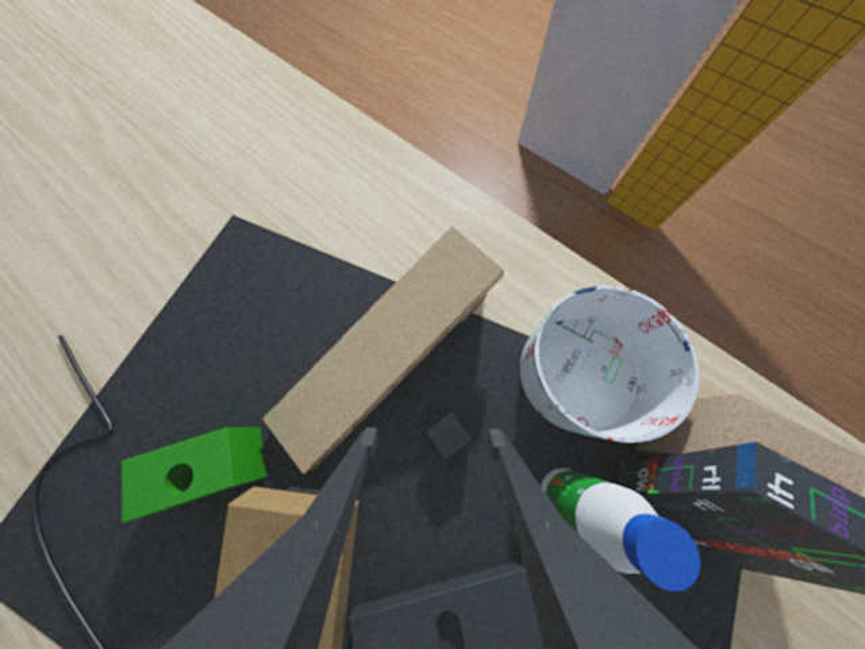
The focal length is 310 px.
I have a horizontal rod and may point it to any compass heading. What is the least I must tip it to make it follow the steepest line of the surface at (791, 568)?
77°
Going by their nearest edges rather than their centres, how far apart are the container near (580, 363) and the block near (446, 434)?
6.8 cm
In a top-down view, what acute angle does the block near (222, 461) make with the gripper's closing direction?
18°
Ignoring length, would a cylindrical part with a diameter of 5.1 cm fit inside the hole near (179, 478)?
nope
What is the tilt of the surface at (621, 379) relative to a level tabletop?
0°
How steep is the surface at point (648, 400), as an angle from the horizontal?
86°
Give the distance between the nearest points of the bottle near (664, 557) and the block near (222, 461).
25.3 cm
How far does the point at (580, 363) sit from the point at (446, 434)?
15.3 cm
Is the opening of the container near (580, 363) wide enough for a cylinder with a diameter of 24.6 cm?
nope
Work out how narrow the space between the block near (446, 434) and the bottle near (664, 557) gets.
7.5 cm
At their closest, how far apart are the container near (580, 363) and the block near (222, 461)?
25.5 cm
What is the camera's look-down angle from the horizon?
72°
